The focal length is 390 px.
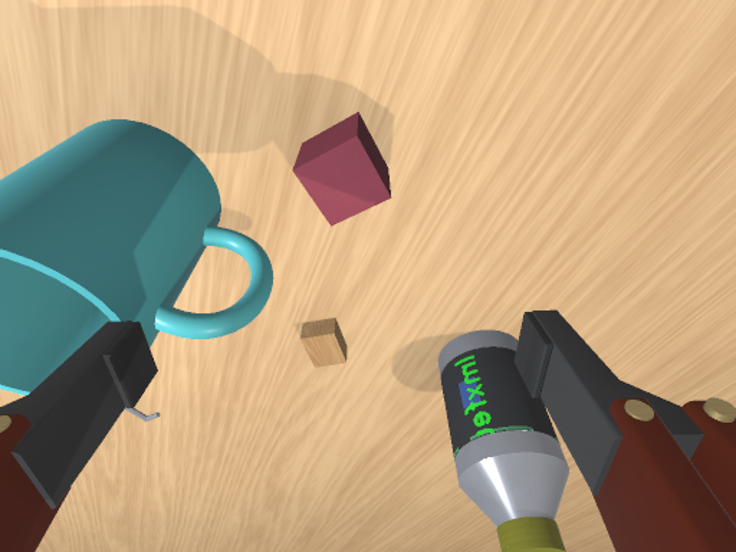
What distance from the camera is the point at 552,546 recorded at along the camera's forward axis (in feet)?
0.599

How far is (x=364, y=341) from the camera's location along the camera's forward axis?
275 millimetres

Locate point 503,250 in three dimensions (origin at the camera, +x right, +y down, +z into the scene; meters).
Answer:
(0.078, -0.014, 0.225)

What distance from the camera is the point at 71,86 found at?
17.0 cm

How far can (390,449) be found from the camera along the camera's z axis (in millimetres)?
371

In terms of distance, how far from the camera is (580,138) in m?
0.184

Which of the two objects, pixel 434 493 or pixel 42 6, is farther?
pixel 434 493

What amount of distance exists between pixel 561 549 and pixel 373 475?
9.85 inches

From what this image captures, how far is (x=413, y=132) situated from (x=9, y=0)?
0.167m

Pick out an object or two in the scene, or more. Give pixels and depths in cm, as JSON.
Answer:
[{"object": "mug", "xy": [109, 246], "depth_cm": 12.7}, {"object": "hex key", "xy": [143, 416], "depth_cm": 33.1}, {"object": "bottle", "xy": [503, 442], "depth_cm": 20.7}, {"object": "block", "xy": [324, 342], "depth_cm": 25.4}, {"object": "cube", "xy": [344, 170], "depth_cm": 16.2}]

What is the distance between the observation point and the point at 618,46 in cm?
16.0

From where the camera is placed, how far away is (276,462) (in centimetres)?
38.8

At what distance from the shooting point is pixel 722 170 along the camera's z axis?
194 mm

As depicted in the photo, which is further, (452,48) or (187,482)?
(187,482)

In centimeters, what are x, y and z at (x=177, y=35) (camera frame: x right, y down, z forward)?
(-7.7, -9.7, 15.8)

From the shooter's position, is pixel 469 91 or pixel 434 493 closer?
pixel 469 91

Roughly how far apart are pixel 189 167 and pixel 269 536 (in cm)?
52.6

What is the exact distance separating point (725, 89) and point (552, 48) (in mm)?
81
